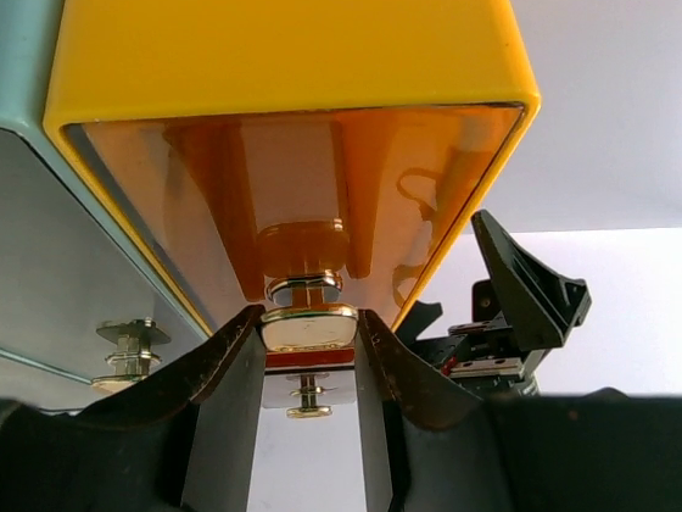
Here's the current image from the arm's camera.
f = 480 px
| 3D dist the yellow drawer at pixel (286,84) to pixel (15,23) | 4.0 centimeters |
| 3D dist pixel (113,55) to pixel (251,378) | 8.1 centimeters |
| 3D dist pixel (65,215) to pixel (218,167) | 3.3 centimeters |
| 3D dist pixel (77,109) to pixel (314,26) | 3.6 centimeters |
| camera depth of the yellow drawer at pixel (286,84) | 6.9 centimeters |
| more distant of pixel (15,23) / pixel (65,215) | pixel (65,215) |
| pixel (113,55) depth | 6.7 centimeters |
